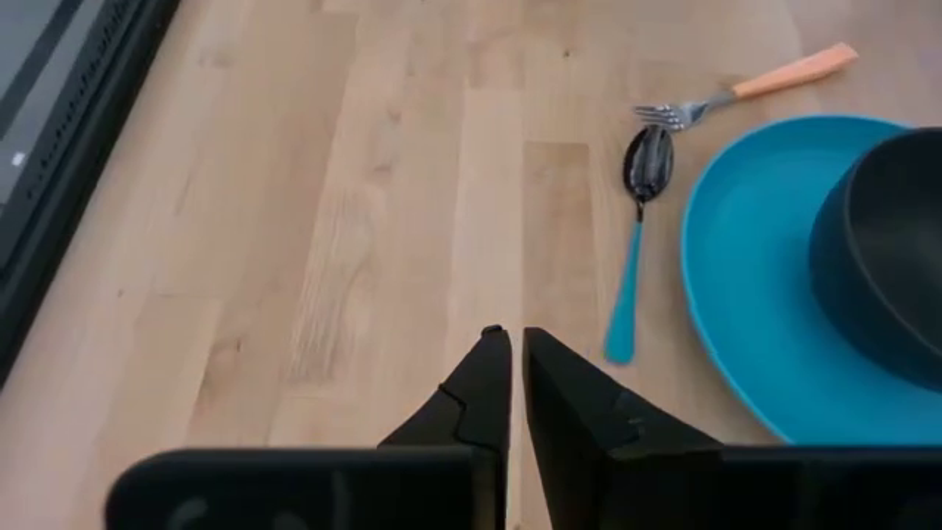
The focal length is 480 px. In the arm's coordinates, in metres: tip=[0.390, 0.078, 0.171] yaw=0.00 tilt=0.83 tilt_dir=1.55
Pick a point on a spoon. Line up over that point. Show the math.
Spoon: pixel (649, 156)
Where the gripper would land: (489, 449)
Gap right in the picture: about 0.113 m
Gap up in the picture: about 0.187 m
Picture right, in the arm's axes = (cos(yaw), sin(yaw)) = (cos(0.00), sin(0.00)) = (1.000, 0.000)
Picture up, in the arm's axes = (-sin(yaw), cos(yaw)) = (0.000, 1.000)
Move = gap right * picture right + gap up * picture up = 0.113 * (1.000, 0.000) + 0.187 * (0.000, 1.000) = (0.113, 0.187) m
Goal = tip + move = (0.390, 0.078) + (0.113, 0.187) = (0.503, 0.265) m
Length of the move = sqrt(0.113^2 + 0.187^2) = 0.218 m
Lined up before moving (within 0.02 m)? 0.218 >= 0.02, so no
